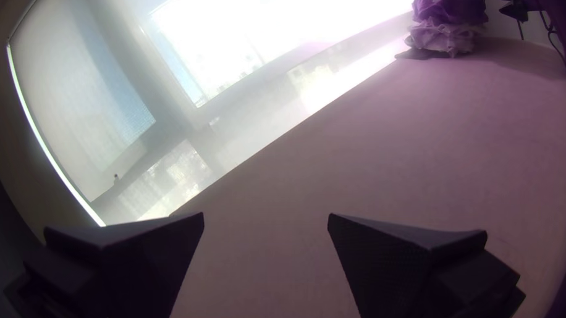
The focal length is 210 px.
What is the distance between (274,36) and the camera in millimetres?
601

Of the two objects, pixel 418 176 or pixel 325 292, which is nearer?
pixel 325 292

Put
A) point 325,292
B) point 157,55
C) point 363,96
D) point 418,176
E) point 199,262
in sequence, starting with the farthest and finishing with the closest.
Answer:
1. point 157,55
2. point 363,96
3. point 199,262
4. point 418,176
5. point 325,292

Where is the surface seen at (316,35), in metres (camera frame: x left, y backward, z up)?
(-0.123, -0.640, 0.424)

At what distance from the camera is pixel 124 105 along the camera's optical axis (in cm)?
50.4

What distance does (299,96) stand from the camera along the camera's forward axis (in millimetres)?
680

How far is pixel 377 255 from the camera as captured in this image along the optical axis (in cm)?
6.5

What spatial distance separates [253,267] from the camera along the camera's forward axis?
0.214 meters

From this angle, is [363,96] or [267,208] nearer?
[267,208]

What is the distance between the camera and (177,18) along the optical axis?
0.488 m

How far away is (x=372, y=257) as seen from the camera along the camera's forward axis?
6.8 cm

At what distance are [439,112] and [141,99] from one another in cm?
71.9

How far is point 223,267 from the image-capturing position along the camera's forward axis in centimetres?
23.1

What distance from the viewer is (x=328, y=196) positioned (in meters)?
0.251

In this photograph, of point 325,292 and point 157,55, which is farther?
point 157,55

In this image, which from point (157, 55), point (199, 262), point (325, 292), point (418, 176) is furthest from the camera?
point (157, 55)

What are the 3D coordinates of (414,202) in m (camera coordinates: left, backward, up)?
(-0.130, -0.177, -0.041)

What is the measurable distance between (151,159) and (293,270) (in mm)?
585

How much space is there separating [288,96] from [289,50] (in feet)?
0.499

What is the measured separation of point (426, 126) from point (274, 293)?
282mm

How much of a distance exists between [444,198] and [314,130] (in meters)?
0.287

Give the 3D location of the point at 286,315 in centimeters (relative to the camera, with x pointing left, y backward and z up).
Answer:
(-0.6, -14.8, -13.5)

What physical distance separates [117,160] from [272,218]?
1.928ft
